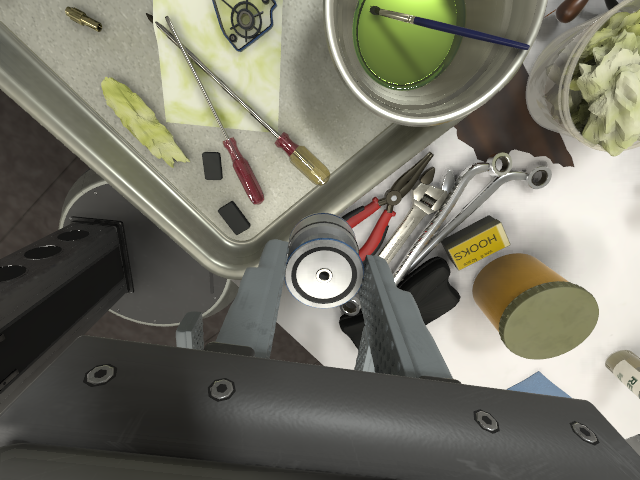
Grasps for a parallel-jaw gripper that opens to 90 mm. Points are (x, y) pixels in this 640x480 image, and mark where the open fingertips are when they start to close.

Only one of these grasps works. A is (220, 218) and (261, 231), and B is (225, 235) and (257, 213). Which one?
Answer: B

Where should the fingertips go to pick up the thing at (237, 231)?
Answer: [[220, 225], [249, 210]]

